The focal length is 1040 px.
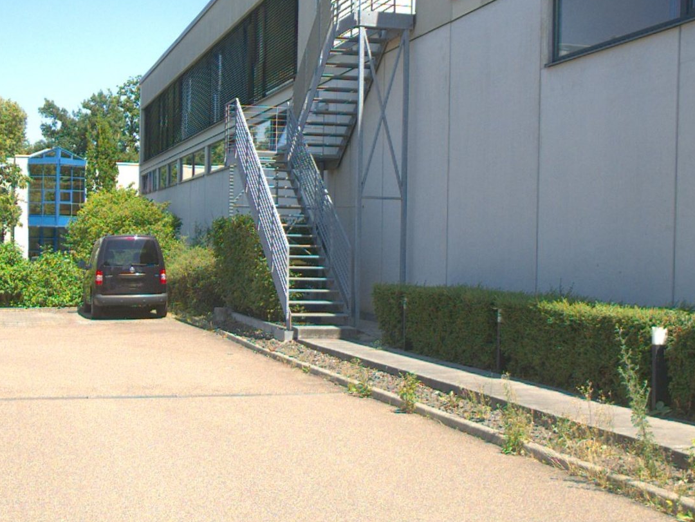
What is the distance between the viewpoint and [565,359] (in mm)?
10955

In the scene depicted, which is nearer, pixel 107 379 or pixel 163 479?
pixel 163 479

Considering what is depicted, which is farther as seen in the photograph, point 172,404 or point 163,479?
point 172,404

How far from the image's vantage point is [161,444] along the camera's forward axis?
27.9 ft

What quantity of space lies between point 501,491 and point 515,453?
1.40 metres

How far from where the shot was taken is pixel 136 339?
18.7 meters

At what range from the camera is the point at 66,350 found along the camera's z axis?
17041mm

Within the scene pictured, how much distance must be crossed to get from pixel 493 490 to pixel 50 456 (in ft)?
11.2

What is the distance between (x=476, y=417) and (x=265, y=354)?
721cm

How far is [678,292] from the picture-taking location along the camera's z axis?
444 inches

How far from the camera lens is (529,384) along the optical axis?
11.1m

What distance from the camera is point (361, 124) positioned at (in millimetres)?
20645

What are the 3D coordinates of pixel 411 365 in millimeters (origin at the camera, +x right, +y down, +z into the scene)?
(781, 1212, 12846)

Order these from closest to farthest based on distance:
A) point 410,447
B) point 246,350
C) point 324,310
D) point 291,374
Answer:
1. point 410,447
2. point 291,374
3. point 246,350
4. point 324,310

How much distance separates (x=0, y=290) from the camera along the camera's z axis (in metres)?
26.3

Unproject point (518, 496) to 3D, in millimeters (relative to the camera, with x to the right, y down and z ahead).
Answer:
(1139, 1503, 7085)

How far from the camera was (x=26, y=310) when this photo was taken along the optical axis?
26237 millimetres

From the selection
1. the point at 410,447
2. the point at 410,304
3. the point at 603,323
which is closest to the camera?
the point at 410,447

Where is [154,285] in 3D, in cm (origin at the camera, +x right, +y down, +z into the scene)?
(-442, 53, 2348)

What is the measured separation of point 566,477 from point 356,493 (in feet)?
5.54

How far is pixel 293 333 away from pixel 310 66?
5607 mm

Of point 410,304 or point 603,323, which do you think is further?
point 410,304

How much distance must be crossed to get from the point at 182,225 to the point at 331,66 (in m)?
14.1
